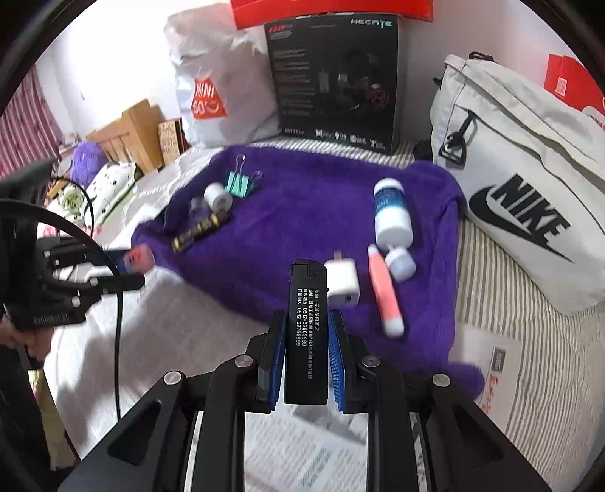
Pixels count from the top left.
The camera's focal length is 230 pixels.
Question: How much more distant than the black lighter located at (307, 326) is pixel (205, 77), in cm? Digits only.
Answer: 14.2

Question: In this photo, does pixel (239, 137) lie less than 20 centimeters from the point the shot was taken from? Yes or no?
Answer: No.

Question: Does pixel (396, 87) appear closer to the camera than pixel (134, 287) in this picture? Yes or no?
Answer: No.

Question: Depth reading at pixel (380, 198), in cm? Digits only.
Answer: 22.5

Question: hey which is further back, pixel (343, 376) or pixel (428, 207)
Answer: pixel (428, 207)

